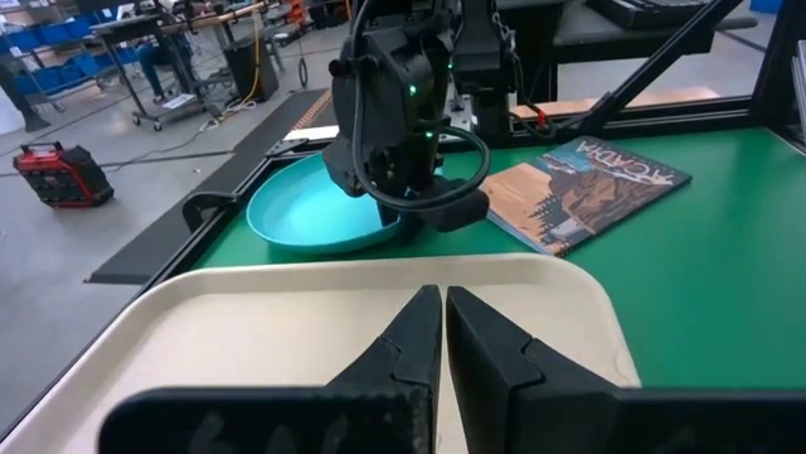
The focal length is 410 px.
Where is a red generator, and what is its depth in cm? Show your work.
Position in the image: (66, 177)
Endpoints: (39, 144), (89, 206)
Apparent size = √((89 − 39)² + (206 − 144)²) = 80 px
Real size ≈ 55.5 cm
Depth = focal length × real size / apparent size = 410 × 55.5 / 80 = 284.4 cm
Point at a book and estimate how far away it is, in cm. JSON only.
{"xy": [561, 197], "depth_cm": 47.7}
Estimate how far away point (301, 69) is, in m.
4.59
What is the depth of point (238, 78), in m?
4.00
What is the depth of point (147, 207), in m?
2.61
